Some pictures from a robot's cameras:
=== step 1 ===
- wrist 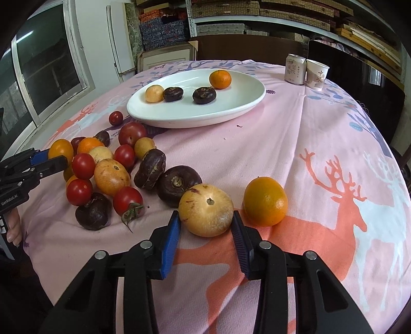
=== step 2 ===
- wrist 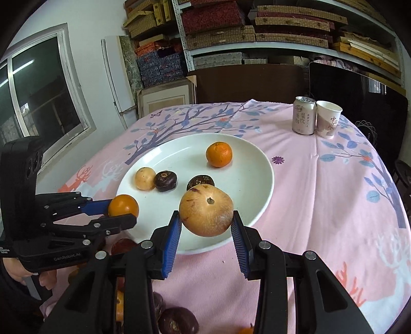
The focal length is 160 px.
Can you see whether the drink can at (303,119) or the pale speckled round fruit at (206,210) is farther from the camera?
The drink can.
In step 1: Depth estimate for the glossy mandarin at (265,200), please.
About 0.109 meters.
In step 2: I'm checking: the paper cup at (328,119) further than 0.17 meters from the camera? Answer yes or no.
Yes.
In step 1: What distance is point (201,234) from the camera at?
About 0.108 meters.
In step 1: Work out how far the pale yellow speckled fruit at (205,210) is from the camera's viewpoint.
About 0.106 meters.
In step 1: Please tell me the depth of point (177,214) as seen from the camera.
About 0.113 meters.
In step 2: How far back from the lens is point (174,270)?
About 0.166 meters.
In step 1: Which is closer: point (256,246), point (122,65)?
Point (256,246).
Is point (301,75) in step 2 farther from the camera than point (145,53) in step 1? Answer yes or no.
No.
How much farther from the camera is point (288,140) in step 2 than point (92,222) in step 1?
0.217 meters.
